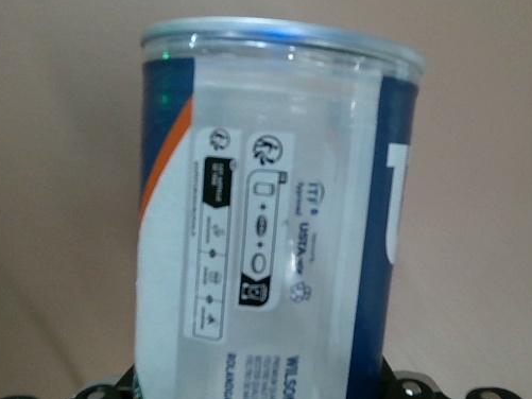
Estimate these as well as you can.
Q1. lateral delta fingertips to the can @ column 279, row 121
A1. 0.3 in to the right

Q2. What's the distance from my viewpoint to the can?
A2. 3.4 in

